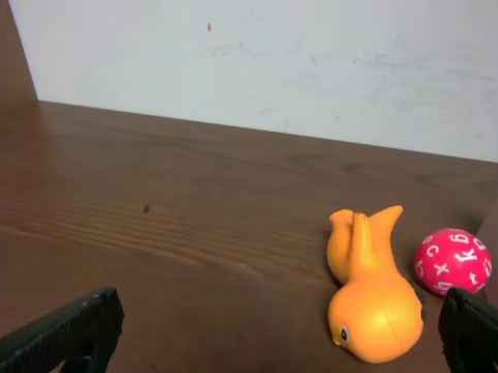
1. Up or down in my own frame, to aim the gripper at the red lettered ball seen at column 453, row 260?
To aim directly at the red lettered ball seen at column 453, row 260, the end effector must shift, in its own frame, down.
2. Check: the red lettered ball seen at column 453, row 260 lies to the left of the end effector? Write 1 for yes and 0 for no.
0
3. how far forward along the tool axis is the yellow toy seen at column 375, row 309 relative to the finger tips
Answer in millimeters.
The approach-axis offset between the TCP and the yellow toy seen at column 375, row 309 is 104 mm.
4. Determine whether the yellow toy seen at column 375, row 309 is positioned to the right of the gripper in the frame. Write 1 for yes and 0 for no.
1
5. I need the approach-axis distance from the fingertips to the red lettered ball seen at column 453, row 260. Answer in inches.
The approach-axis offset between the TCP and the red lettered ball seen at column 453, row 260 is 7 in.
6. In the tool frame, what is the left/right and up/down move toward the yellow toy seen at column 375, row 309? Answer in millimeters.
In the end effector's frame, pointing the fingers straight at the yellow toy seen at column 375, row 309 calls for a shift of 71 mm to the right and 110 mm down.
